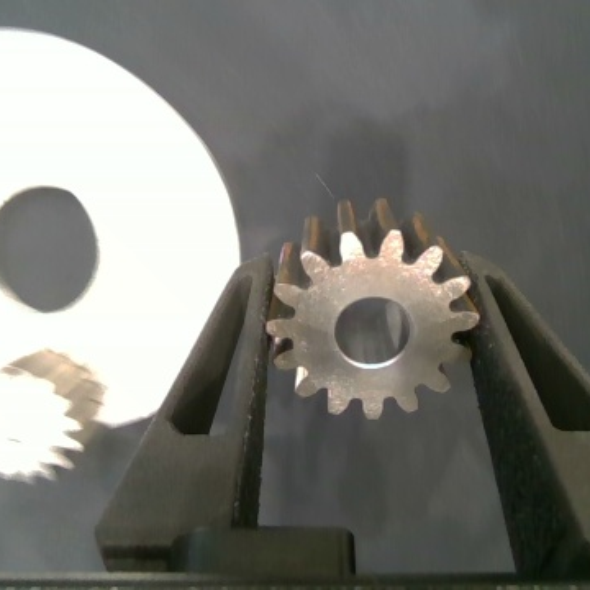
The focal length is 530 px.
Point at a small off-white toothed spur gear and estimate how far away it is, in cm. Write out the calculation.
Location: (392, 281)
Edge pixels: (286, 253), (448, 383)
Size in the image = √((448 − 286)² + (383 − 253)²) = 208 px
Actual size ≈ 4.2 cm
Depth = focal length × actual size ÷ size in the image = 530 × 4.2 ÷ 208 = 10.7 cm
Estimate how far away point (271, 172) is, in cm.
18.1
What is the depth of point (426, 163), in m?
0.179
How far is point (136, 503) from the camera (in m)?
0.066
